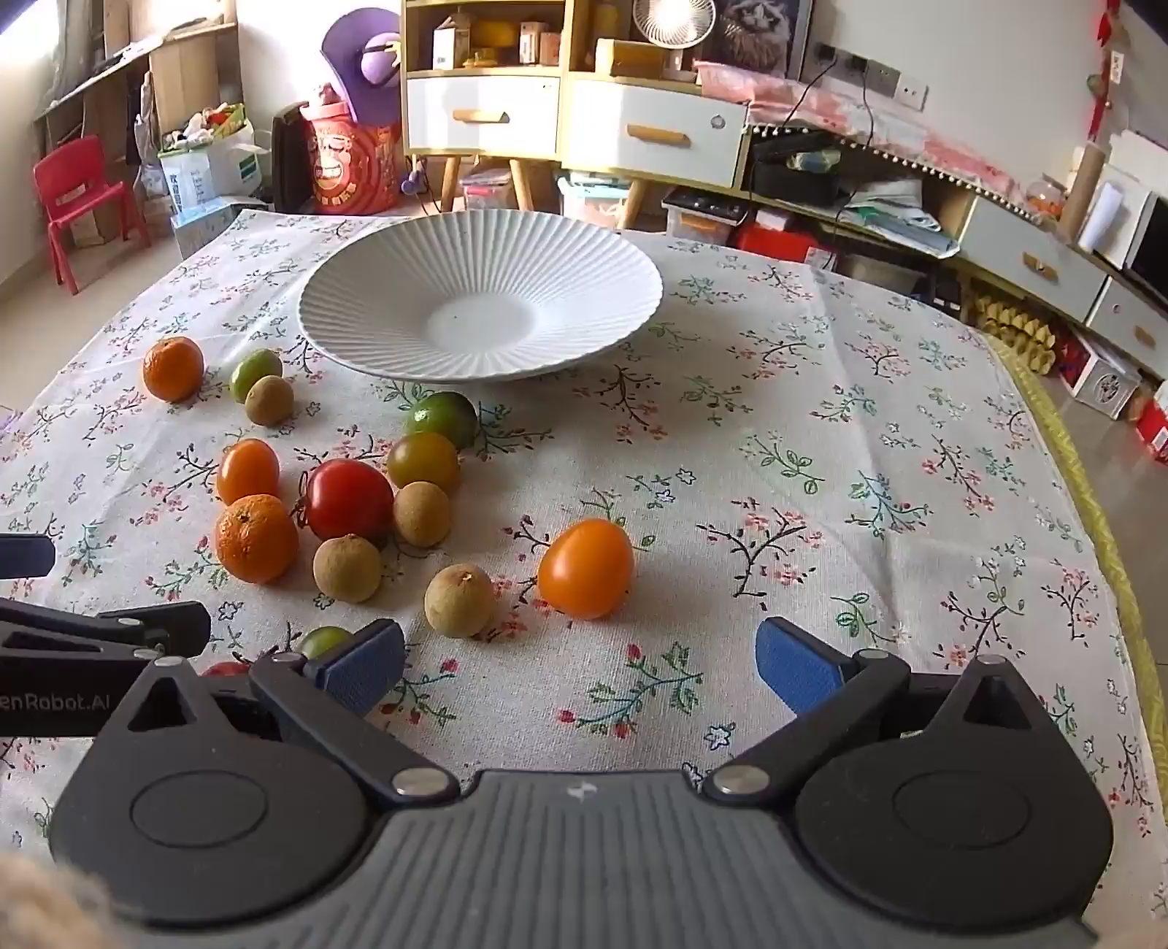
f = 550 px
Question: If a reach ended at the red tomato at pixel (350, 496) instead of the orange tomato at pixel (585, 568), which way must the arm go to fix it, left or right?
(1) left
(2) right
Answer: 2

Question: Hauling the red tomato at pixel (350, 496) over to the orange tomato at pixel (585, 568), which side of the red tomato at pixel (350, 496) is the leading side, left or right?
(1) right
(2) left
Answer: 1

